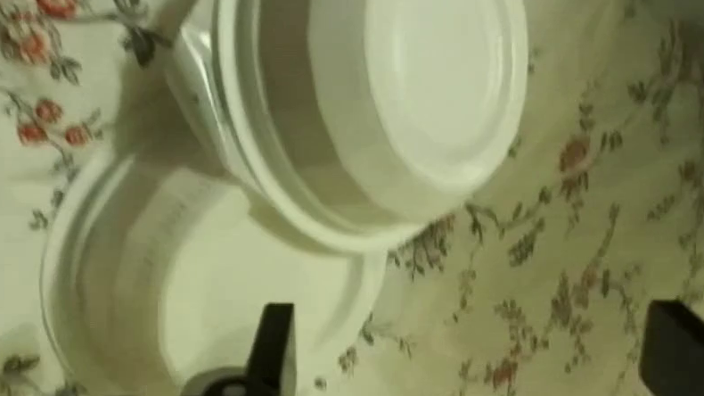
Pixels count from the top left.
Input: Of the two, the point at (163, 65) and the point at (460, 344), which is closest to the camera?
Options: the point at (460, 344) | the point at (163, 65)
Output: the point at (163, 65)
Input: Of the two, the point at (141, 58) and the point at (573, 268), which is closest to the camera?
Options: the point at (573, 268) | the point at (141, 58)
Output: the point at (141, 58)
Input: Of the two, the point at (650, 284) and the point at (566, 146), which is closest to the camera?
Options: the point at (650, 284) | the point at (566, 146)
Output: the point at (566, 146)
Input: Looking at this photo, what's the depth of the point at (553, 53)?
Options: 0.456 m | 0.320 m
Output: 0.320 m
